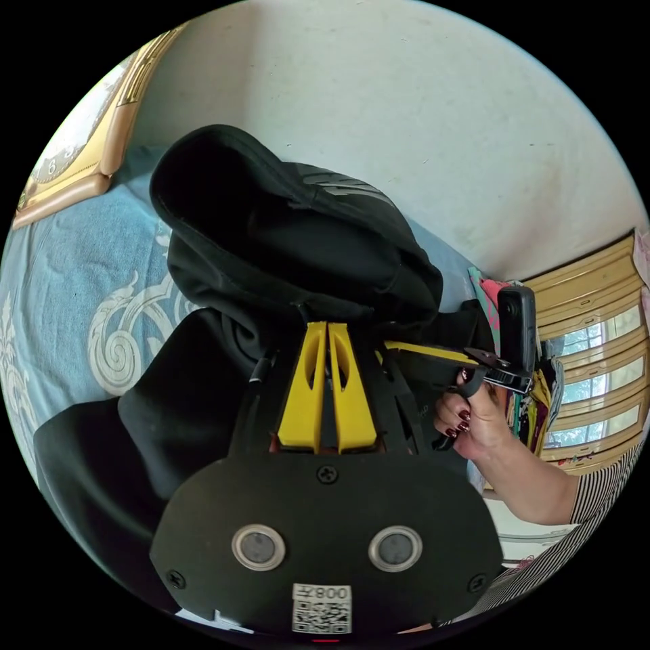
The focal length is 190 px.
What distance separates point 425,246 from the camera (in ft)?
1.629

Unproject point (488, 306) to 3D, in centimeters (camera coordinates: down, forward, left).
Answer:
(-8.9, 55.9, -59.1)

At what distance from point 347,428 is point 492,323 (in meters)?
0.770

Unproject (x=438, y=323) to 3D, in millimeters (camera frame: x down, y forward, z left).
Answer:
(-16, 381, -240)

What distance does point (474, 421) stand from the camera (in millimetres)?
130

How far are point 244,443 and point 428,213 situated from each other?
65.8cm

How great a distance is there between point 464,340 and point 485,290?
1.360ft

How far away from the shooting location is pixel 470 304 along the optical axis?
1.710 feet

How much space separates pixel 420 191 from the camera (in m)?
0.392

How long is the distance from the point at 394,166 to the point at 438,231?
31.6cm

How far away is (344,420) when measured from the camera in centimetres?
6.8

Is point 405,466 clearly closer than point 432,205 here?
Yes

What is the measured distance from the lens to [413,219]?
0.493 metres

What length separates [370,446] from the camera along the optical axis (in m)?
0.062

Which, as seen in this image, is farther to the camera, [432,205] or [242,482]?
[432,205]

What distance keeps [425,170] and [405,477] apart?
55.6 cm

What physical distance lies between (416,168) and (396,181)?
0.061 meters

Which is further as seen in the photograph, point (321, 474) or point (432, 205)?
point (432, 205)

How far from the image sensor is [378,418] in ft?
0.225

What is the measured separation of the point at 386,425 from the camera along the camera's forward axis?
0.216ft

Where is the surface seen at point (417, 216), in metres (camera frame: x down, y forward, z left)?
(-0.346, 0.482, -0.266)
